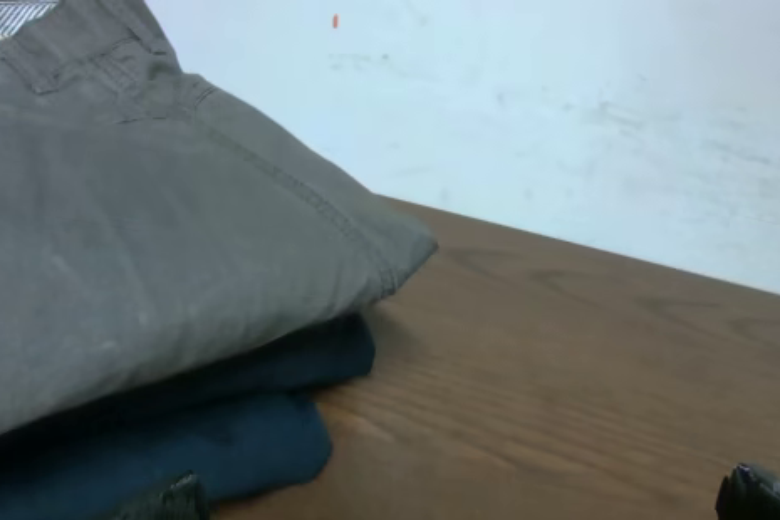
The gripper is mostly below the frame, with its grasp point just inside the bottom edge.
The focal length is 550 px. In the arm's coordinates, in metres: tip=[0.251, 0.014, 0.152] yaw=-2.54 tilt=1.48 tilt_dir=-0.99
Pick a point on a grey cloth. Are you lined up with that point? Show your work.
Grey cloth: pixel (150, 235)
Going straight down, the gripper lands: below the image
Gap right in the image ≈ -0.109 m
Gap up in the image ≈ 0.116 m
Image right, in the arm's axes = (cos(yaw), sin(yaw)) = (cos(-2.54), sin(-2.54)) = (-0.824, -0.566)
Image up, in the arm's axes = (-sin(yaw), cos(yaw)) = (0.566, -0.824)
Move = gap right × image right + gap up × image up = -0.109 × (-0.824, -0.566) + 0.116 × (0.566, -0.824) = (0.155, -0.034) m
Goal = tip + move = (0.251, 0.014) + (0.155, -0.034) = (0.406, -0.020) m
Length of the move = √(0.155² + (-0.034)²) = 0.159 m
Lined up (within 0.02 m)? 0.159 ≥ 0.02, so no
